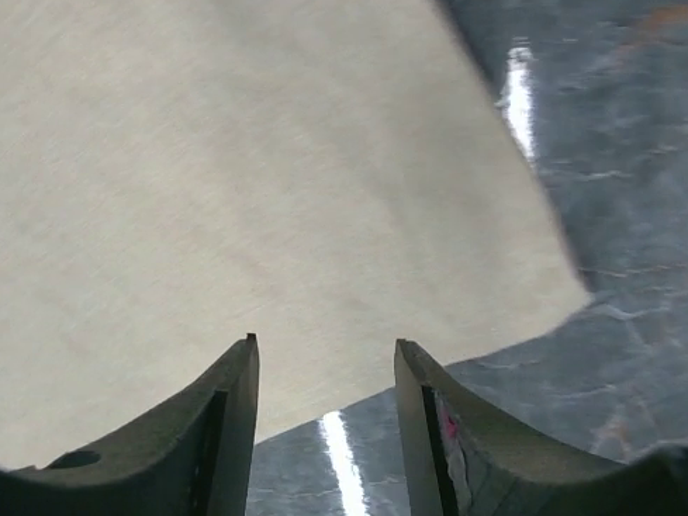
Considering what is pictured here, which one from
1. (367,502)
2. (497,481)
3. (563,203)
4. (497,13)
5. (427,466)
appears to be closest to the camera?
(497,481)

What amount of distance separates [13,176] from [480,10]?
0.203m

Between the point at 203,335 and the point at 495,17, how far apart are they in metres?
0.181

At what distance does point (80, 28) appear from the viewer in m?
0.206

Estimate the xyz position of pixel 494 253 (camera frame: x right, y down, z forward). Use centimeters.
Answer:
(5.8, -0.2, 21.5)

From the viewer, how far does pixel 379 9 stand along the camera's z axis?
0.607 ft

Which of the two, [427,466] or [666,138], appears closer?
[427,466]

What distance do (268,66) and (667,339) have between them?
187 mm

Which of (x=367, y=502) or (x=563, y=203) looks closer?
(x=563, y=203)

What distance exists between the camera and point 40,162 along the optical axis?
0.767 feet

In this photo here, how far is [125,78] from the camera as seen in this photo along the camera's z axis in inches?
8.30

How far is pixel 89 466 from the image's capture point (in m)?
0.069

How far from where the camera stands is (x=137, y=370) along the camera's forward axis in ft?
0.904

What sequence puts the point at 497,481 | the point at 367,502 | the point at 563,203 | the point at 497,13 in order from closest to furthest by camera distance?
the point at 497,481 < the point at 497,13 < the point at 563,203 < the point at 367,502

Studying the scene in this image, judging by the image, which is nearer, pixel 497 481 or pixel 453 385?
pixel 497 481

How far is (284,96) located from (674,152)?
0.137 metres

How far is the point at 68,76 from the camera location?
215mm

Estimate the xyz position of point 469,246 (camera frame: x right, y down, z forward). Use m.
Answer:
(0.049, -0.004, 0.216)

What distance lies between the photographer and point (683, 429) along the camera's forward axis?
0.769ft

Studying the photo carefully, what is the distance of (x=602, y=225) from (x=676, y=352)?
0.212ft

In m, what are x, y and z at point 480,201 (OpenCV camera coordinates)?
(0.051, -0.021, 0.207)

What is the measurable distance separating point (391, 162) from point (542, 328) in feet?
0.303

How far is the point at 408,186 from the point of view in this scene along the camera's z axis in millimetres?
210
